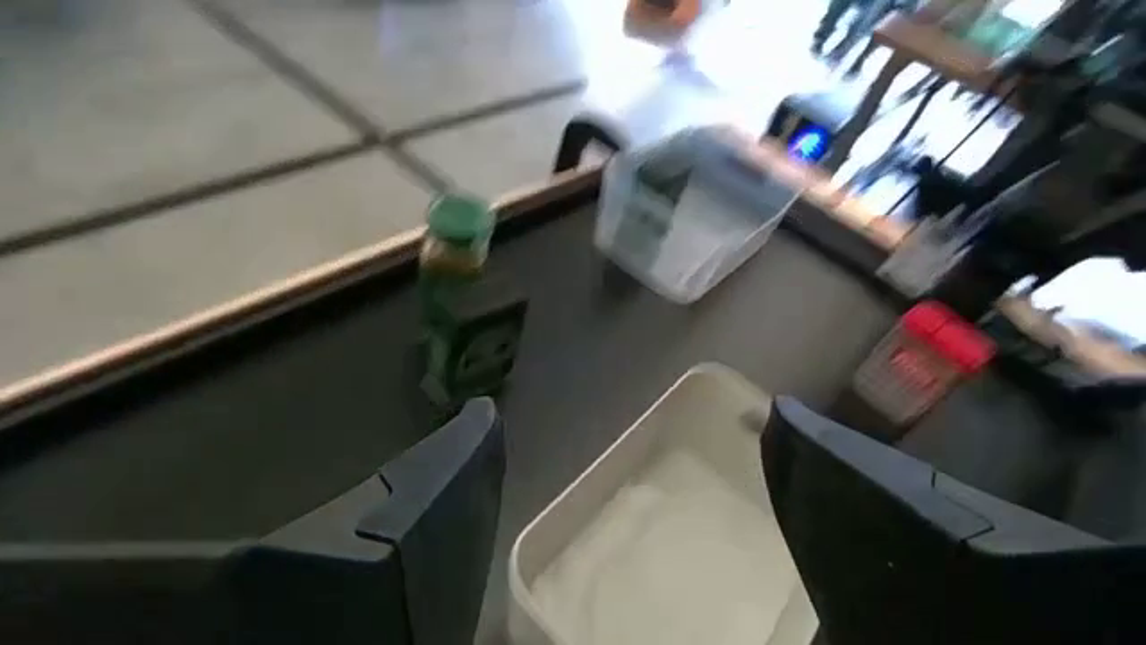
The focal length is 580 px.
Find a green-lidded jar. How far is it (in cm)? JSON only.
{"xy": [459, 215], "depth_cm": 38.1}
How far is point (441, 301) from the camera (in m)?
0.361
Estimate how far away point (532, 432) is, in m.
0.414
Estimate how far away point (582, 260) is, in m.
0.567
